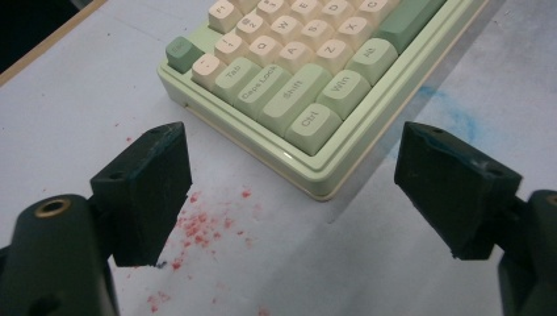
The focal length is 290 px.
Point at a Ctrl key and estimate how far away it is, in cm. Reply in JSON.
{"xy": [315, 124], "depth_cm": 12.8}
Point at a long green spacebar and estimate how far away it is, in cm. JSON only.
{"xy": [406, 20], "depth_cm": 14.3}
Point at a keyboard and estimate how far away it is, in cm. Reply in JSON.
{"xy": [298, 73], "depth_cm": 14.6}
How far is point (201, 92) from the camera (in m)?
0.17
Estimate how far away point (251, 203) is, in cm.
15.1
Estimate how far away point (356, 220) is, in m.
0.13
